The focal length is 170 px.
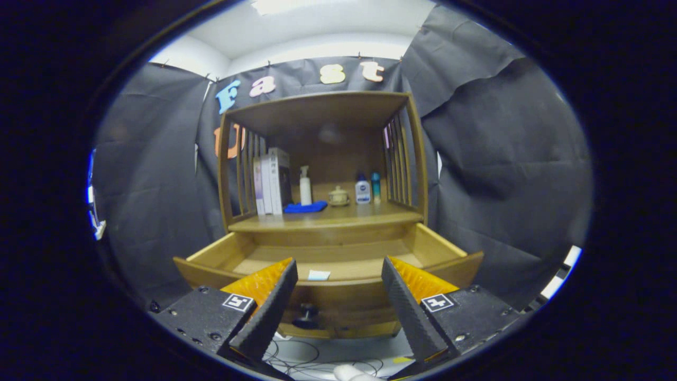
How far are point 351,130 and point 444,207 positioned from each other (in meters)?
0.758

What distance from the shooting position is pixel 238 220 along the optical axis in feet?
1.515

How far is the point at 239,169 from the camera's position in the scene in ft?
1.642

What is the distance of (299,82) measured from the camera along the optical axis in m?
1.070

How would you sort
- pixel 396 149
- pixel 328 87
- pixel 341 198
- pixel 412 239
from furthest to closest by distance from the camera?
pixel 328 87 > pixel 341 198 > pixel 396 149 > pixel 412 239

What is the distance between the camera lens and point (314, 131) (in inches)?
28.13

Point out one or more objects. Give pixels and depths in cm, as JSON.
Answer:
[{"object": "small pale slip", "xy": [319, 275], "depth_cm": 35.2}, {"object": "blue cloth", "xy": [305, 209], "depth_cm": 60.8}]

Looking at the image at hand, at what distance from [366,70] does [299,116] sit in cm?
112.3

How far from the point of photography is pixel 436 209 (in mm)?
1015

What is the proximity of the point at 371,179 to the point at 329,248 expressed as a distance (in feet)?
1.292

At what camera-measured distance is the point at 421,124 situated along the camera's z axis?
105.3cm

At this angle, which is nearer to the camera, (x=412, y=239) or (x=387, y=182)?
(x=412, y=239)

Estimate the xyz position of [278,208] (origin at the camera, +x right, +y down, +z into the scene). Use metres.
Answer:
(-0.239, 0.063, 0.599)

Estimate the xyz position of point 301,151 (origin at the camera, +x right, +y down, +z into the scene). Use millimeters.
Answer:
(-193, -218, 742)

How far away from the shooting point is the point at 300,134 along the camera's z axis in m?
0.726

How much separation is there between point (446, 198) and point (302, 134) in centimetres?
91.6

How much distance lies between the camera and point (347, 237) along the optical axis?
514mm

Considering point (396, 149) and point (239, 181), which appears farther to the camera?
point (396, 149)
